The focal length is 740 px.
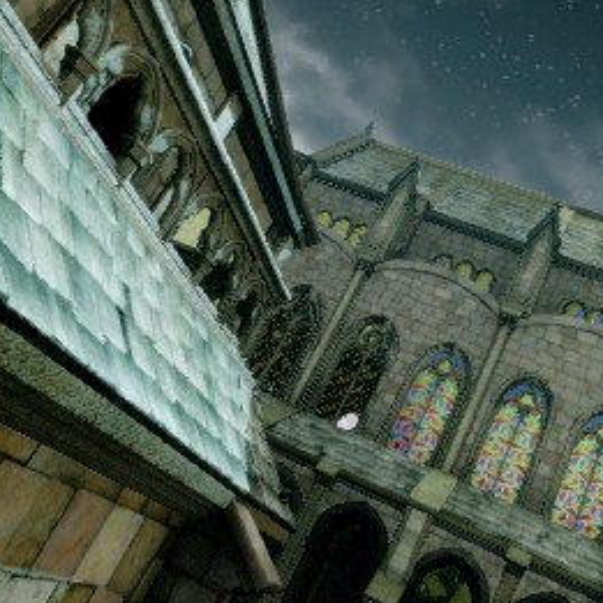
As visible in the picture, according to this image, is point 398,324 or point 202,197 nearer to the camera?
point 202,197

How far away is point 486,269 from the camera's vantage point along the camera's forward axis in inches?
1239

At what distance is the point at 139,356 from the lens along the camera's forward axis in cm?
543

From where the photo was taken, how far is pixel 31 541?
5.21m

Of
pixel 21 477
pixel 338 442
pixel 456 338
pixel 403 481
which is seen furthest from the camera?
pixel 456 338

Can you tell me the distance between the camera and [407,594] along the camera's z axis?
23.2m

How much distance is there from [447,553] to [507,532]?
1956 millimetres

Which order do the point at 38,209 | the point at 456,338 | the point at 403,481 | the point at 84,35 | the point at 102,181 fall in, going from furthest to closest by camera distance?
the point at 456,338
the point at 403,481
the point at 102,181
the point at 84,35
the point at 38,209

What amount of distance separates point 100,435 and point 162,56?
2.96m

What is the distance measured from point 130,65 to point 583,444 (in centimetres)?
3596

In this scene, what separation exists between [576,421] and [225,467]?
20.7 m

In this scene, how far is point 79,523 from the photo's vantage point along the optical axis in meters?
5.68

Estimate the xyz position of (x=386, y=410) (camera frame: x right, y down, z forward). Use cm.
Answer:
(316, 381, 2624)

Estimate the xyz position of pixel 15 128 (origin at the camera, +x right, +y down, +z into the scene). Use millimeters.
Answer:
(-1576, -982, 4325)

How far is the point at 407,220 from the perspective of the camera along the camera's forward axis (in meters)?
29.9

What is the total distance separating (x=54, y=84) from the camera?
5.06 m

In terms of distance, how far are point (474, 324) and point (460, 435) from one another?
4.35 meters

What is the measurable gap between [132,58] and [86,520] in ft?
11.4

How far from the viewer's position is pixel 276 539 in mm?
9475

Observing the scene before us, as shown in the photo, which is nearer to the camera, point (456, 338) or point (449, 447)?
point (449, 447)

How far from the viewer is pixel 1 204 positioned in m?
3.90

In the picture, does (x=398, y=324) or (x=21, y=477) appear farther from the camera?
(x=398, y=324)

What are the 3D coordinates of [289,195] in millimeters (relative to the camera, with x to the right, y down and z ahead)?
(-153, -2061, 14202)
